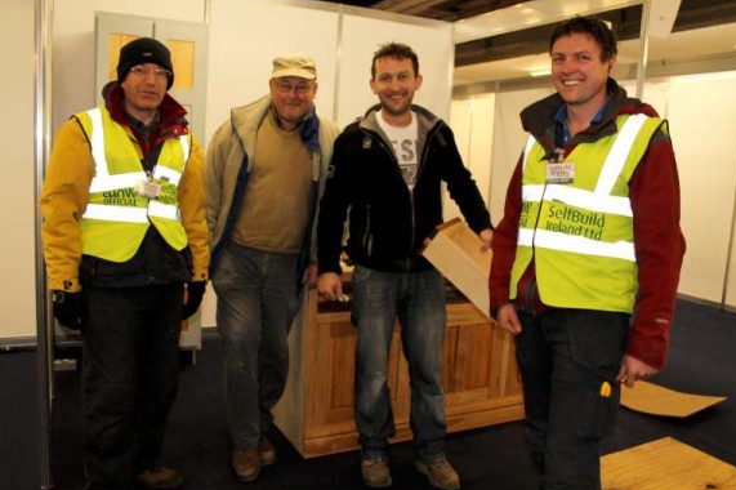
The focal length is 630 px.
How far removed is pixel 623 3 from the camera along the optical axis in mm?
3417

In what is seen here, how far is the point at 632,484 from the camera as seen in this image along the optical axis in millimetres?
2172

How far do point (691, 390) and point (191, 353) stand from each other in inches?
127

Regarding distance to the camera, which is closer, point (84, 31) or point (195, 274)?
point (195, 274)

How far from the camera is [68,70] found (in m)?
3.79

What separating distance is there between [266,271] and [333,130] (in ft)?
2.18

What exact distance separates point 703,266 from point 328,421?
5.07m

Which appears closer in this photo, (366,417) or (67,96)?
(366,417)

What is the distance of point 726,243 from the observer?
618cm

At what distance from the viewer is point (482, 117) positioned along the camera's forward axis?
8041 mm

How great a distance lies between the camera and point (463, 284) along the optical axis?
2.42m

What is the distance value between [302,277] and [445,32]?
9.13ft

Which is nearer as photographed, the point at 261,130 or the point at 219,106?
the point at 261,130

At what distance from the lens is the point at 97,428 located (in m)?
2.18

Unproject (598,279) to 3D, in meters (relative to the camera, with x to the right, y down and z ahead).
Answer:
(0.61, 0.09, 1.68)

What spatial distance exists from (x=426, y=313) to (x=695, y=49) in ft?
15.5

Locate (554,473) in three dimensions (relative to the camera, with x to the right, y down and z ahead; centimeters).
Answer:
(51, 63, 173)

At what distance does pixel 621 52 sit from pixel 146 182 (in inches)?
192

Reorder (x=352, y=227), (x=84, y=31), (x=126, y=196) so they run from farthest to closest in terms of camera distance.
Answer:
(x=84, y=31)
(x=352, y=227)
(x=126, y=196)

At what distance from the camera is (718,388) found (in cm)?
415

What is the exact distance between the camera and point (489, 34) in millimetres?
4327

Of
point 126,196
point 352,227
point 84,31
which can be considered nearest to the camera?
point 126,196

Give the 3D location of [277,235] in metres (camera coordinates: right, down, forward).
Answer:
(-0.37, -0.04, 2.58)
